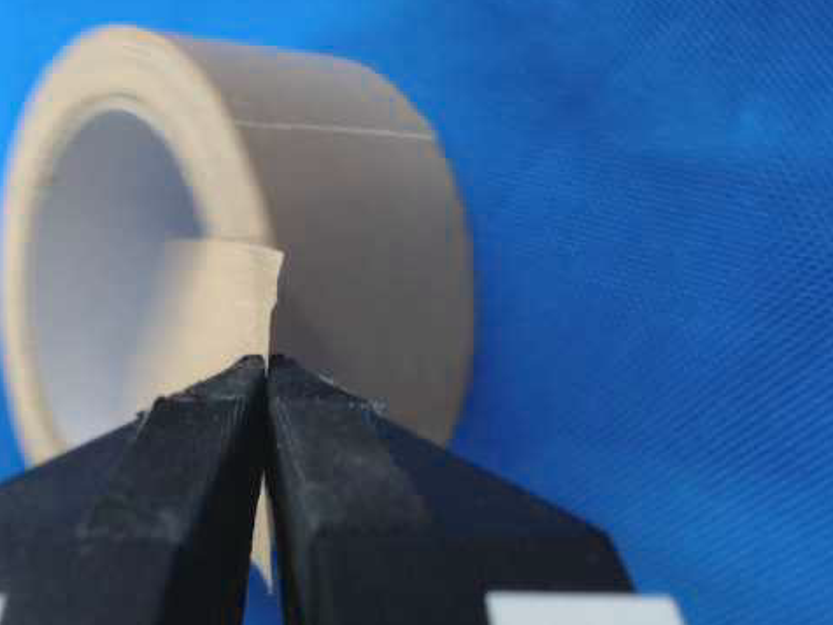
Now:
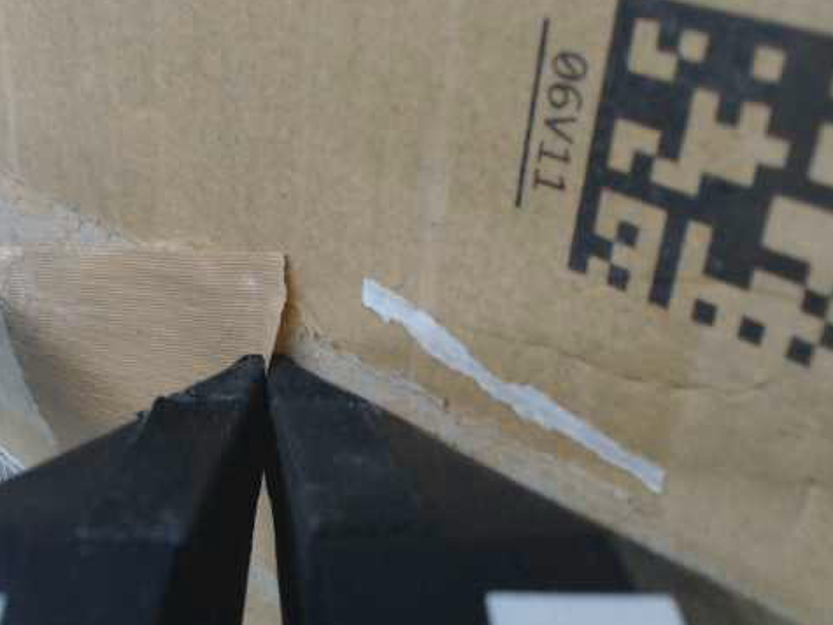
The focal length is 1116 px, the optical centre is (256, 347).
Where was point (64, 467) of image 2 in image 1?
on the gripper
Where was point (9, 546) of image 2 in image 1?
on the gripper
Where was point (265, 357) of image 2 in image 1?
moved
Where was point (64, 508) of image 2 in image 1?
on the gripper
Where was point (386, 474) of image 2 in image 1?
on the gripper
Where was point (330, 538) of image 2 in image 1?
on the gripper
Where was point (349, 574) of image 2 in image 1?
on the gripper
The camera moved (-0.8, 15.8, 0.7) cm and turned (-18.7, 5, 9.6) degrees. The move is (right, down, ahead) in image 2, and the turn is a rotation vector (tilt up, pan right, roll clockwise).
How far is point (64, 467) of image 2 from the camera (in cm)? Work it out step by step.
In image 1: it moves with the camera, so can't triangulate
Depth ≈ 11.0 cm
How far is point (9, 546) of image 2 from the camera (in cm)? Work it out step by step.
In image 1: it moves with the camera, so can't triangulate
Depth ≈ 8.1 cm
